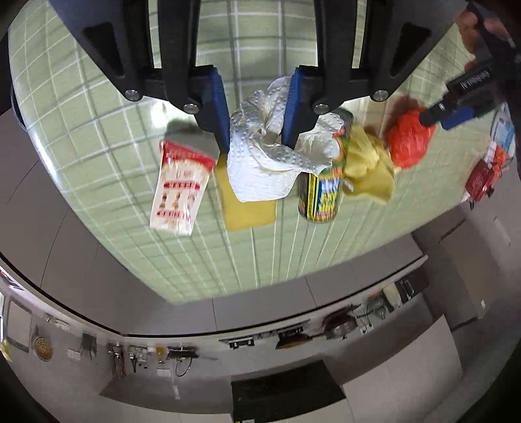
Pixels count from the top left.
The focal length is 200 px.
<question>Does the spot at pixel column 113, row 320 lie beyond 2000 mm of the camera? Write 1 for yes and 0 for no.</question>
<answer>0</answer>
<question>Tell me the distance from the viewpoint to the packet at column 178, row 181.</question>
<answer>172 mm</answer>
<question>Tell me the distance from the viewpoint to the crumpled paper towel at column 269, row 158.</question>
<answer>102 mm</answer>
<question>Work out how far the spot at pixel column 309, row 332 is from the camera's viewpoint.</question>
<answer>1587 mm</answer>
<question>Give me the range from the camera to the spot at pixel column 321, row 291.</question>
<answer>1397 mm</answer>
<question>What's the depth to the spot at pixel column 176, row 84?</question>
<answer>60 mm</answer>
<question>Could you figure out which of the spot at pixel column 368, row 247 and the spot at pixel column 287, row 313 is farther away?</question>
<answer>The spot at pixel column 287, row 313</answer>
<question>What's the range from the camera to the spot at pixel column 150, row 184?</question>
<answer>196 mm</answer>
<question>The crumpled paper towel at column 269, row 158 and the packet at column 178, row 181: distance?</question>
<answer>105 mm</answer>
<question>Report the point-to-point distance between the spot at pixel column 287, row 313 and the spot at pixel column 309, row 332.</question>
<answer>610 mm</answer>
